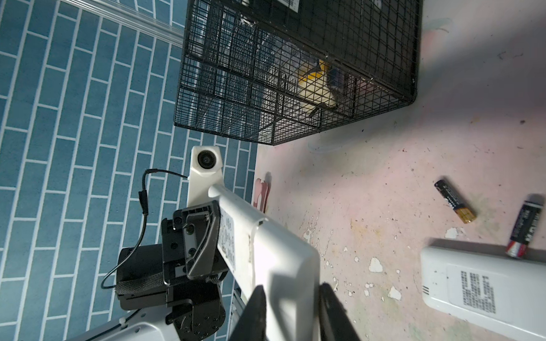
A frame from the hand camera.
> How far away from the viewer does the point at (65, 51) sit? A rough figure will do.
I'd say 58 centimeters.
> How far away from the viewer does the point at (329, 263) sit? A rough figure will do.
I'd say 34 centimeters.
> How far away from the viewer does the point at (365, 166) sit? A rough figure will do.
I'd say 30 centimeters.
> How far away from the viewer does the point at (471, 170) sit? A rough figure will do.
I'd say 19 centimeters.
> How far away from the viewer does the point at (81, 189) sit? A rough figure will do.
I'd say 58 centimeters.
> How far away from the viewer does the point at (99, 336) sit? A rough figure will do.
I'd say 27 centimeters.
